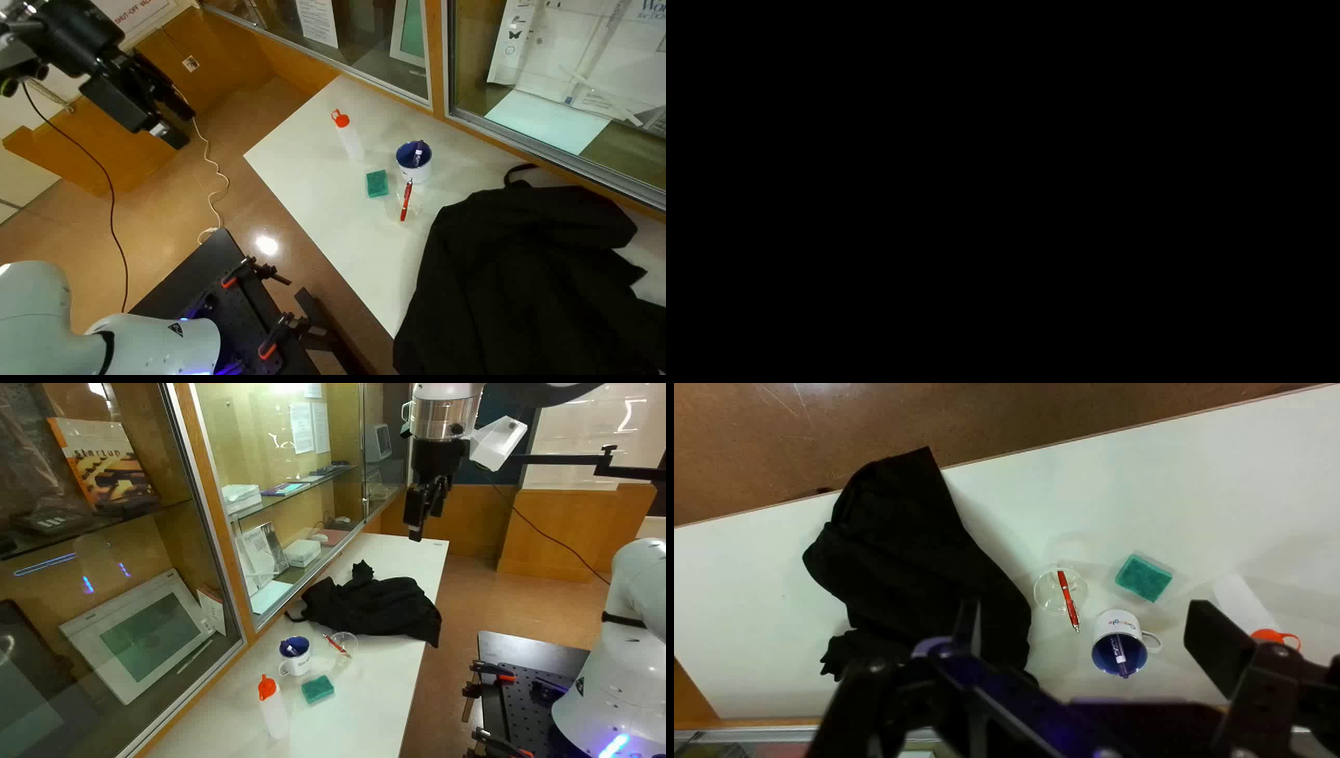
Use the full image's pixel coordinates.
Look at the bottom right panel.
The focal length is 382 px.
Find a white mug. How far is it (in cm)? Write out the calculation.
Position in the image: (1115, 624)
Edge pixels: (1116, 675), (1125, 610)
Size in pixels = sqrt((1125 - 1116)**2 + (675 - 610)**2) = 66 px
True size ~ 12.2 cm
Distance from the camera = focal length * true size / size in pixels = 382 * 12.2 / 66 = 70.6 cm
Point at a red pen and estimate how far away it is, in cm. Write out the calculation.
Position in the image: (1067, 598)
Edge pixels: (1059, 571), (1078, 631)
Size in pixels = sqrt((1078 - 1059)**2 + (631 - 571)**2) = 63 px
True size ~ 11.7 cm
Distance from the camera = focal length * true size / size in pixels = 382 * 11.7 / 63 = 70.9 cm
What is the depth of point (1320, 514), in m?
0.595
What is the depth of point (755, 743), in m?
0.970
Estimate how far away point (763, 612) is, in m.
0.904
